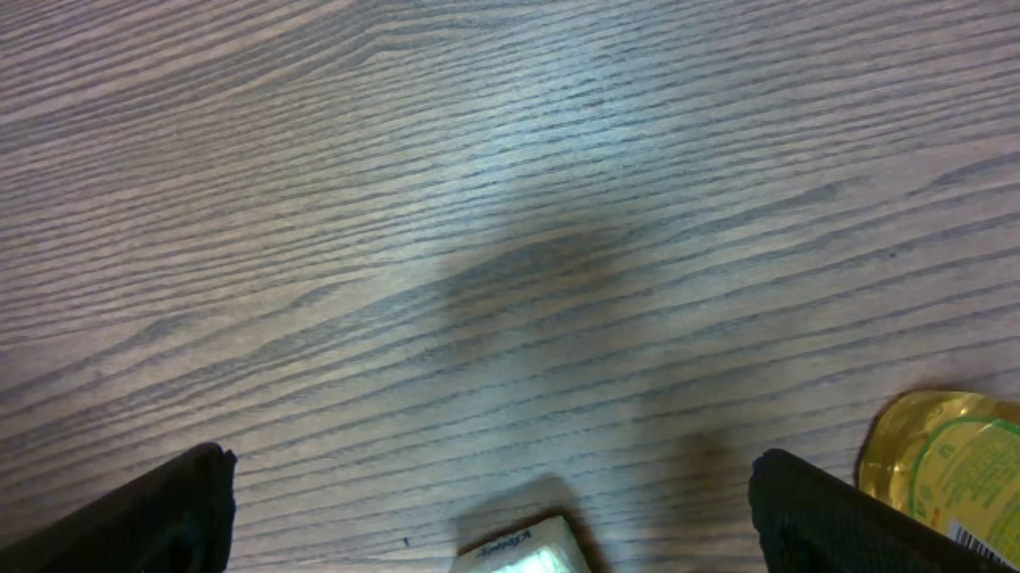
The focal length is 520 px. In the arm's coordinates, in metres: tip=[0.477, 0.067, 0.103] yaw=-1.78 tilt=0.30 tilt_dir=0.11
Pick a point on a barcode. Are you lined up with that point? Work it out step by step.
Barcode: pixel (985, 549)
Going straight down, the gripper lands at: (532, 336)
Error right in the image ~ 0.123 m
Error up in the image ~ -0.040 m
Image right, in the arm's axes = (cos(yaw), sin(yaw)) = (cos(-1.78), sin(-1.78)) = (-0.208, -0.978)
Image up, in the arm's axes = (-sin(yaw), cos(yaw)) = (0.978, -0.208)
Move = error right * image right + error up * image up = 0.123 * (-0.208, -0.978) + (-0.040) * (0.978, -0.208) = (-0.065, -0.112) m
Goal = tip + move = (0.477, 0.067) + (-0.065, -0.112) = (0.412, -0.045) m
Length of the move = sqrt((-0.065)**2 + (-0.112)**2) = 0.129 m
Lined up (within 0.02 m)? 0.129 >= 0.02, so no
